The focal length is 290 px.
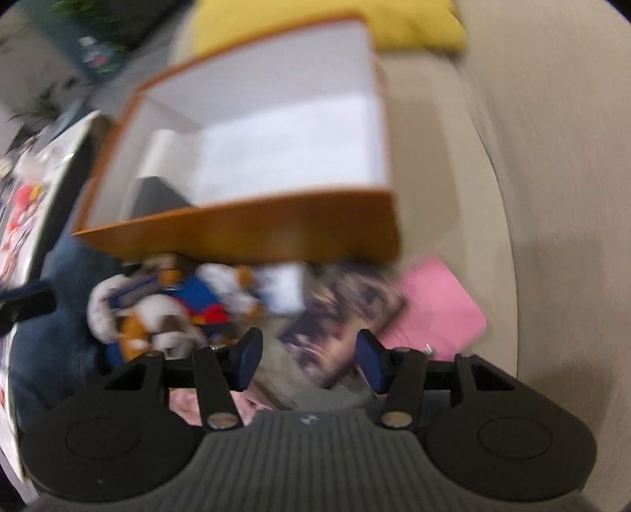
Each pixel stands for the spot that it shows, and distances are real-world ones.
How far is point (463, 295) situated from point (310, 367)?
0.404ft

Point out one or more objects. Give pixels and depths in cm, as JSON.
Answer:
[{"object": "box", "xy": [245, 229], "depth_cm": 18.8}, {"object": "picture card", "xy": [347, 315], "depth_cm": 19.5}]

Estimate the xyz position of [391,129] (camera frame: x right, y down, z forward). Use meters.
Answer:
(0.091, -0.150, 0.284)

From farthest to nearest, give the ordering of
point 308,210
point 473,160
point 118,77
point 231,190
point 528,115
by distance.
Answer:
point 118,77 → point 231,190 → point 473,160 → point 528,115 → point 308,210

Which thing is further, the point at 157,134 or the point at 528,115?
the point at 157,134

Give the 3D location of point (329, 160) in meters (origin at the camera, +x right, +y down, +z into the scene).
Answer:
(0.021, -0.105, 0.273)

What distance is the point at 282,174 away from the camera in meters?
0.287

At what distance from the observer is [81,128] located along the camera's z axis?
2.143ft

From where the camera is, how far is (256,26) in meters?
0.298

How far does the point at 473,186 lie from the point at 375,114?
124 mm

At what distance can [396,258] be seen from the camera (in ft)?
0.734

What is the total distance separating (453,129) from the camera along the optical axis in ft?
0.865

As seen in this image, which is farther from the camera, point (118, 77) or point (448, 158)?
point (118, 77)

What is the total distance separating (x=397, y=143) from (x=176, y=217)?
0.227m

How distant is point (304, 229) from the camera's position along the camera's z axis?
0.594 feet

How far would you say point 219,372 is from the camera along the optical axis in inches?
3.03

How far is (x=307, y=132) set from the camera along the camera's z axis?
0.963 ft

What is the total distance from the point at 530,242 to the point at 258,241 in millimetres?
233
